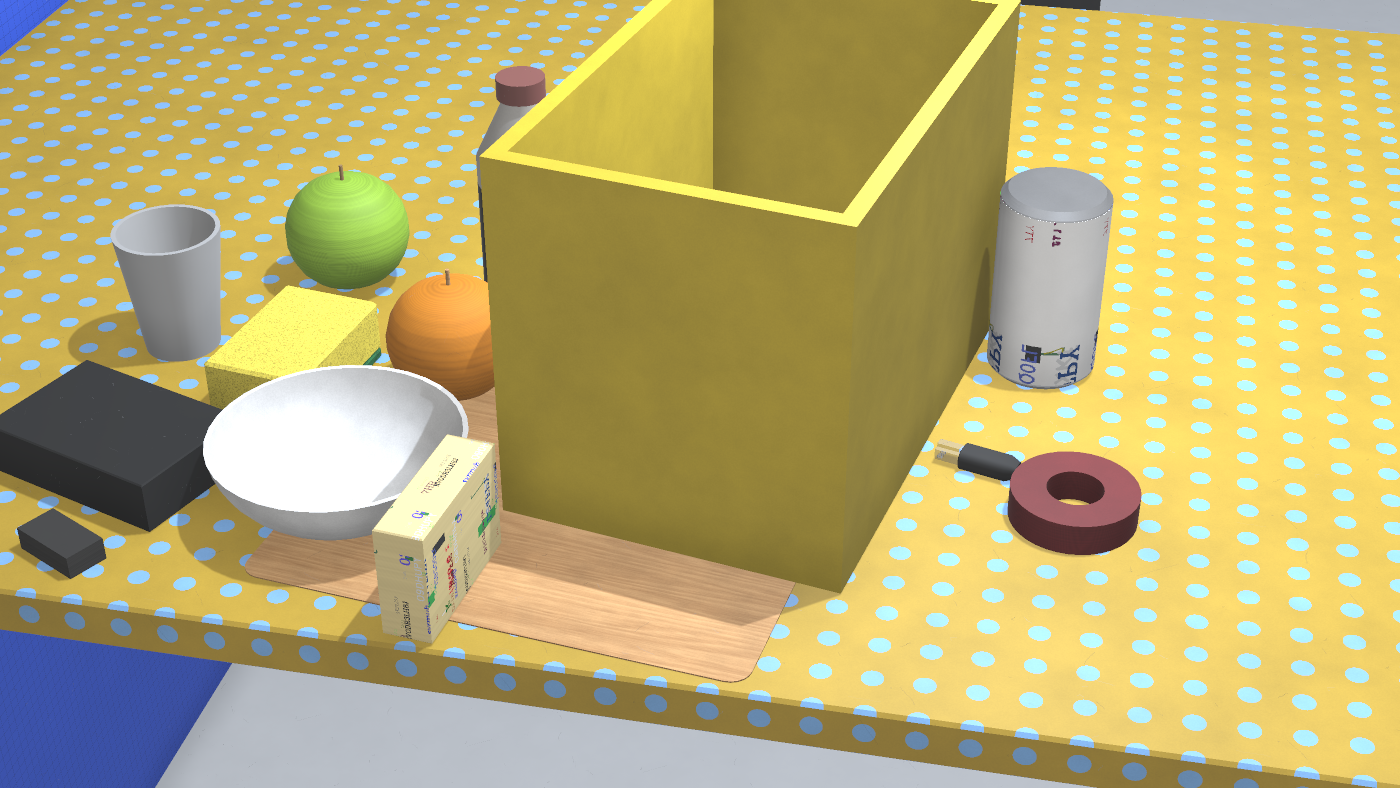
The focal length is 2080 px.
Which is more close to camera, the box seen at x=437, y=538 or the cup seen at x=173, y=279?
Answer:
box
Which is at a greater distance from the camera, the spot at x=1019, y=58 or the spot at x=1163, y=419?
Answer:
spot at x=1019, y=58
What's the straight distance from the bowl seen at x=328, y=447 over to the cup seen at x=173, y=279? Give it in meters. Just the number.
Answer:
0.16
